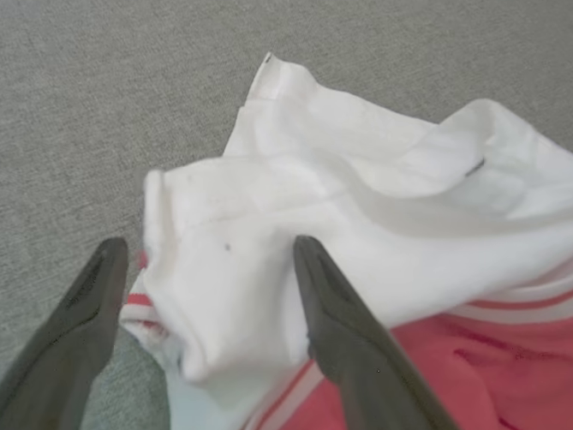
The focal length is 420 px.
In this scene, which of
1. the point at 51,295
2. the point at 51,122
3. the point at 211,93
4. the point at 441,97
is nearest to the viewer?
the point at 51,295

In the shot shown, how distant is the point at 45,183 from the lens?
0.141 meters

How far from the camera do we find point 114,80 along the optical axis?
16.9 cm

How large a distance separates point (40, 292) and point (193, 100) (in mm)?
100

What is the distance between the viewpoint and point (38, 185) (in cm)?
14.0

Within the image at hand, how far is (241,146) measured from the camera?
166 mm

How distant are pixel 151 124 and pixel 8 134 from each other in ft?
0.181

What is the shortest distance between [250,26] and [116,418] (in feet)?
0.600

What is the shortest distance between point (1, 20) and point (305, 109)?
140 millimetres

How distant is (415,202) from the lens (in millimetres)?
149

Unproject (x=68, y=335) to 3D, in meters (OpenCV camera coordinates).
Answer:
(-0.038, 0.021, 0.068)

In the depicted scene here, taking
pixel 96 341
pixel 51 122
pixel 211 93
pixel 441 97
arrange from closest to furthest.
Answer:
pixel 96 341, pixel 51 122, pixel 211 93, pixel 441 97

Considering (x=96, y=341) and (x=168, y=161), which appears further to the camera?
(x=168, y=161)

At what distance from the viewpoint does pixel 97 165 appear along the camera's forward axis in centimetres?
15.1

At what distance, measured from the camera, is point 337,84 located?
0.209 metres

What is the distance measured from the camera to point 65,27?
0.173 metres

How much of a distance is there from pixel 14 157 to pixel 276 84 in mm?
109

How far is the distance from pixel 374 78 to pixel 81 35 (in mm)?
142

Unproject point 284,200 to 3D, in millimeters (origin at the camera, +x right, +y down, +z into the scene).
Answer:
(-1, -4, 133)

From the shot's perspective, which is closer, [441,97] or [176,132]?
[176,132]

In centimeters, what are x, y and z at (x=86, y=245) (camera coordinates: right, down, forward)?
(-7.0, 1.1, 13.8)

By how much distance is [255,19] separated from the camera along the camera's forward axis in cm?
21.1
